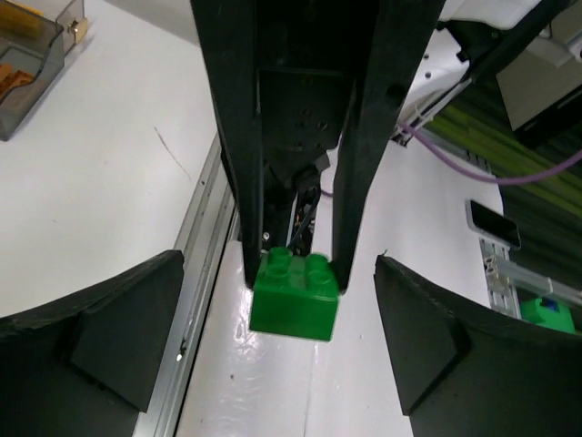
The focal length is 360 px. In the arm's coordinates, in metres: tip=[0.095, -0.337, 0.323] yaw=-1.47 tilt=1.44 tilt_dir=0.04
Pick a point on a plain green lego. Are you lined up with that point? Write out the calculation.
Plain green lego: at (296, 291)
Where the gripper would land if lowered vertically: (276, 261)
Gap right in the picture ≈ 0.002 m
Gap up in the picture ≈ -0.017 m
Picture right, in the arm's axes = (cos(yaw), sin(yaw)) = (cos(-1.47), sin(-1.47)) = (0.101, -0.995)
Picture up, in the arm's axes = (-sin(yaw), cos(yaw)) = (0.995, 0.101)
Move = gap right × picture right + gap up × picture up = 0.002 × (0.101, -0.995) + (-0.017) × (0.995, 0.101) = (-0.017, -0.004) m
Goal = tip + move = (0.095, -0.337) + (-0.017, -0.004) = (0.078, -0.341) m
Length of the move = √((-0.017)² + (-0.004)²) = 0.017 m
Lined up (within 0.02 m)? 0.017 < 0.02, so yes
